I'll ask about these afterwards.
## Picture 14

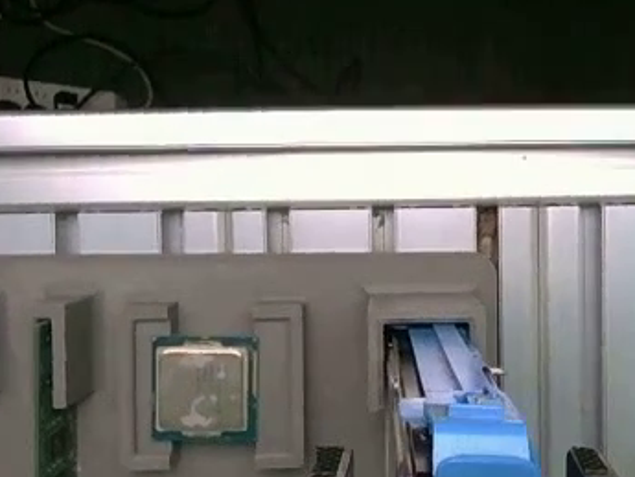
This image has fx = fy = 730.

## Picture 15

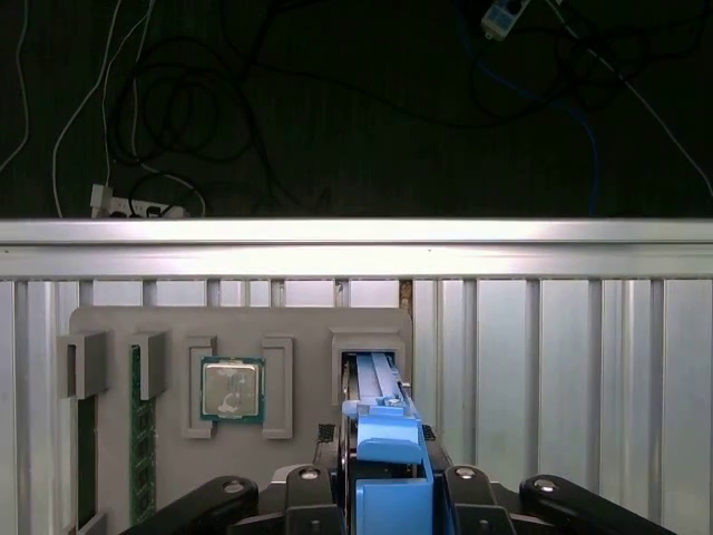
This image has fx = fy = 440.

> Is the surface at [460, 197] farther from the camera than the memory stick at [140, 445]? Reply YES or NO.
YES
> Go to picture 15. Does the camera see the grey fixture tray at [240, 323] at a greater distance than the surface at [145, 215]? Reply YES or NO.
NO
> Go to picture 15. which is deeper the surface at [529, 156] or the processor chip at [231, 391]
surface at [529, 156]
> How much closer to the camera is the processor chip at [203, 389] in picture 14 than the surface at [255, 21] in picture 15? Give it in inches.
32.8
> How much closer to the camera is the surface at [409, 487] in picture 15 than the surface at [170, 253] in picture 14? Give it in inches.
6.7
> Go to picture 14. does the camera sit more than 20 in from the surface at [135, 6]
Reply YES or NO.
YES
